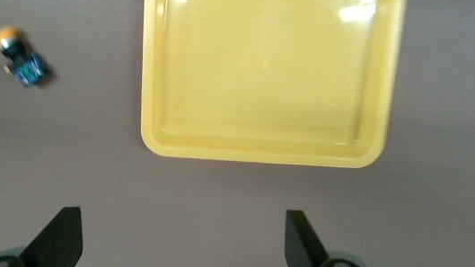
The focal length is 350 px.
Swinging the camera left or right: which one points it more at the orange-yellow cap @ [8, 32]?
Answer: Left
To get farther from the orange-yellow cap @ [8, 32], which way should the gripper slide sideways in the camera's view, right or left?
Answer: Right
